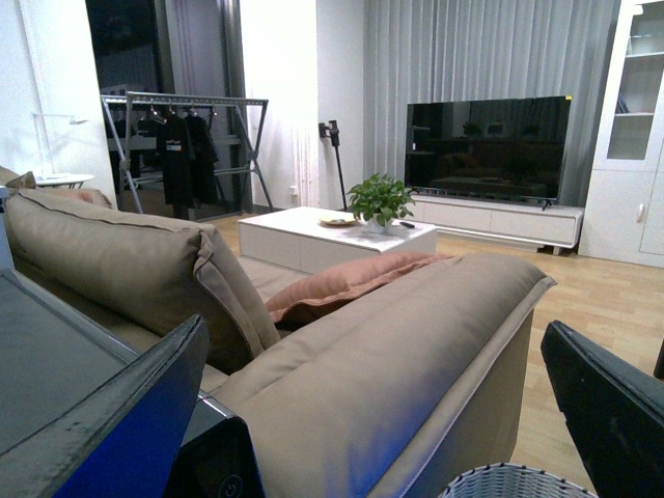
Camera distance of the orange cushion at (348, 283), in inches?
39.5 inches
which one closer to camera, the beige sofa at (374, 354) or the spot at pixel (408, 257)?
the beige sofa at (374, 354)
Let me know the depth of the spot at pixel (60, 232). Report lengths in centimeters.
81.4 centimeters
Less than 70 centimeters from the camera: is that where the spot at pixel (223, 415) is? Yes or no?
yes
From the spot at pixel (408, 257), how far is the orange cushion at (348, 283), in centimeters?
24.1 centimeters
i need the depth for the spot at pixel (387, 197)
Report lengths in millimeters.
2475 millimeters
